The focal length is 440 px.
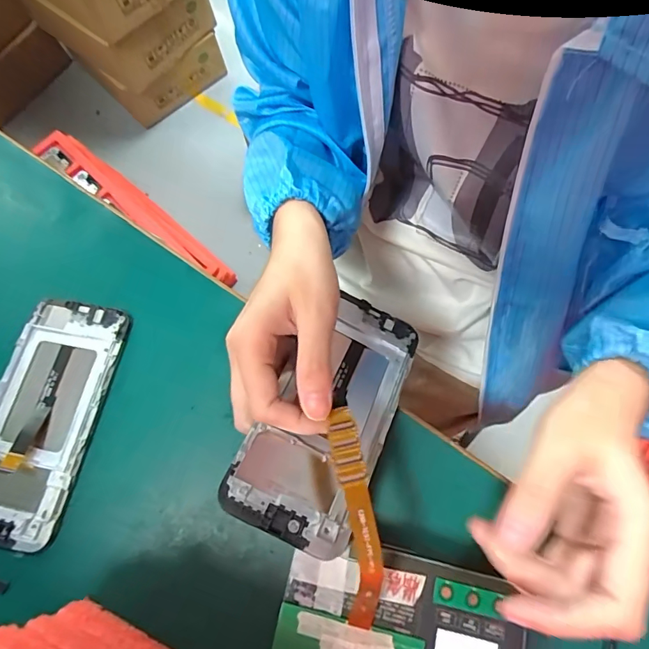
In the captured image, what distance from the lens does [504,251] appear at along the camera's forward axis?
29.7 cm

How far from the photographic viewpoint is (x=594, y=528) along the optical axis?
19.8 cm

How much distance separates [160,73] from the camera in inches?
50.56

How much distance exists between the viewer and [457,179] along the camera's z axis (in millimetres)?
303

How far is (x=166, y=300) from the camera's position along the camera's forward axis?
770 millimetres

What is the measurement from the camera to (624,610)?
0.533 ft

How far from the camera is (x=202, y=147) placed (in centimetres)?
167.5

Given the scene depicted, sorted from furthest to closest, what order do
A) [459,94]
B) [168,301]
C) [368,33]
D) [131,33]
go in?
[131,33] → [168,301] → [459,94] → [368,33]

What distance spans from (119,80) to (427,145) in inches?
50.97

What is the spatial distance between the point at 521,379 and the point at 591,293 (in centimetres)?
12.8

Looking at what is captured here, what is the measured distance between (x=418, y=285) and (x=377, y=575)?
0.29 m

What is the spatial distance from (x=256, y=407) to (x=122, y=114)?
62.16 inches

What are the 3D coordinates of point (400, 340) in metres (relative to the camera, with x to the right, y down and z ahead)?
(0.054, 0.011, 0.307)

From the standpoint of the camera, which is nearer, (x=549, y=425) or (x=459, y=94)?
(x=549, y=425)

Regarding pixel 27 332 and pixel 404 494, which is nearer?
pixel 404 494

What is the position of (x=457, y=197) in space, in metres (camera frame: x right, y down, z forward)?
(0.096, -0.091, 0.309)

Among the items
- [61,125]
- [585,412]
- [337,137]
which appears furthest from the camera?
[61,125]

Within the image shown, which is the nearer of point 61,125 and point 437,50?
point 437,50

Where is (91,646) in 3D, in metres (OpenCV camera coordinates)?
(-0.119, 0.165, 0.238)

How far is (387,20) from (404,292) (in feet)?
0.83

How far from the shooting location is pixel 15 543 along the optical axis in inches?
11.31

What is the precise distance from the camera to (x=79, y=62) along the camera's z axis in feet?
4.72

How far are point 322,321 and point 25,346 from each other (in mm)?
226
